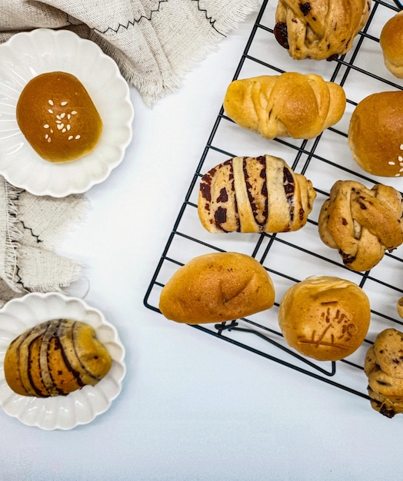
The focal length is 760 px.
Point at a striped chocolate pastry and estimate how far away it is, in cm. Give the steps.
Pixel: (254, 197)
Edge pixels: (199, 197), (314, 195)
Size in the image = sqrt((314 - 199)**2 + (197 - 195)**2) = 115 px
Actual size ~ 9.8 cm
Depth = focal length * actual size / size in the image = 760 * 9.8 / 115 = 64.8 cm
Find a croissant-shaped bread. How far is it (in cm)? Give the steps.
Pixel: (285, 104)
Edge pixels: (224, 103), (345, 104)
Size in the image = sqrt((345 - 224)**2 + (104 - 103)**2) = 121 px
Actual size ~ 10.3 cm
Depth = focal length * actual size / size in the image = 760 * 10.3 / 121 = 64.7 cm
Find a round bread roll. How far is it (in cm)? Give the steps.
Pixel: (216, 289)
Edge pixels: (159, 300), (270, 280)
Size in the image = sqrt((270 - 159)**2 + (300 - 280)**2) = 113 px
Actual size ~ 9.6 cm
Depth = focal length * actual size / size in the image = 760 * 9.6 / 113 = 64.6 cm
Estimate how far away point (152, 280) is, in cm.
69.9
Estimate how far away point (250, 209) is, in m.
0.640
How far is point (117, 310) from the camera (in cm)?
72.6
